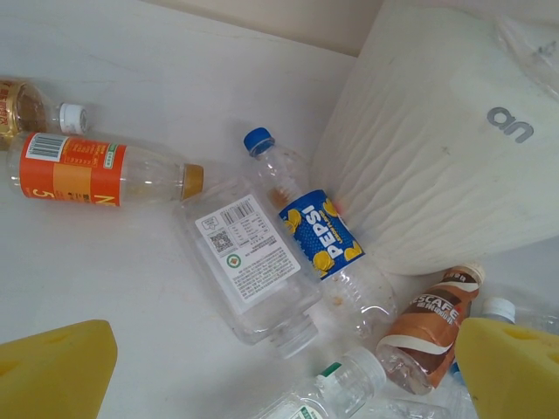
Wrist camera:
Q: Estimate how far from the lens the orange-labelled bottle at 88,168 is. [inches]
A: 11.3
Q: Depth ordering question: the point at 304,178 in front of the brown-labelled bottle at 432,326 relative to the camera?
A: no
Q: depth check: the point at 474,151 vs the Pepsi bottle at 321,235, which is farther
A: Pepsi bottle at 321,235
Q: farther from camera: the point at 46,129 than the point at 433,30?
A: yes
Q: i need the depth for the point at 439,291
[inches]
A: 13.3
